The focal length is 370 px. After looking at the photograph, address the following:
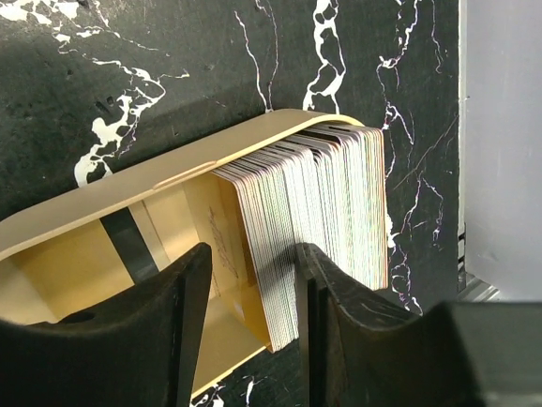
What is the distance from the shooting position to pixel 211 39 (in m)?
0.17

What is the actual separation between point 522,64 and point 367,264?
8.35 inches

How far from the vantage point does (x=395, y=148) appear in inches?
9.88

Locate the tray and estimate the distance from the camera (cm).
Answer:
(112, 191), 13.5 cm

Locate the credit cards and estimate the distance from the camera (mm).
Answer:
(319, 204), 148 mm

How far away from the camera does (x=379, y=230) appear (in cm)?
17.4

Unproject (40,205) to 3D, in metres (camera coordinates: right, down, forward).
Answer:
(-0.088, 0.001, 0.140)

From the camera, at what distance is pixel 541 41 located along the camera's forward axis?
252 millimetres

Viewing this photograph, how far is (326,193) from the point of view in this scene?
149 millimetres

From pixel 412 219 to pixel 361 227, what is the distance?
138mm

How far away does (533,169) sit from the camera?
11.81 inches

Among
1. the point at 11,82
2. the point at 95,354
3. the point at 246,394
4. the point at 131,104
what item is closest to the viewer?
the point at 95,354

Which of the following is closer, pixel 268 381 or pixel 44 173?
pixel 44 173

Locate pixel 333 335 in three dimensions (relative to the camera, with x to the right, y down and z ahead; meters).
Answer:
(0.013, 0.027, 0.075)

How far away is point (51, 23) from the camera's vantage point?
0.14m

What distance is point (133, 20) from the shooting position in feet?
0.48

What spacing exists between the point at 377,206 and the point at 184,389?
0.11 meters

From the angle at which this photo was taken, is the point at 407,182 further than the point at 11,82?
Yes

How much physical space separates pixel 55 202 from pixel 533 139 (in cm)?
32.9
